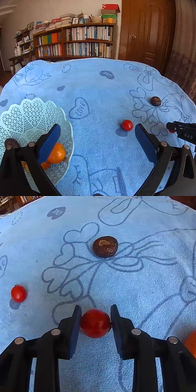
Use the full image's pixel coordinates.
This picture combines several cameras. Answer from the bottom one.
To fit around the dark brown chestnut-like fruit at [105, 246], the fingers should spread 1.6in.
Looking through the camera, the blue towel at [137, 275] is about 6.5in away.
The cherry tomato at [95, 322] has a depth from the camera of 3.9in.
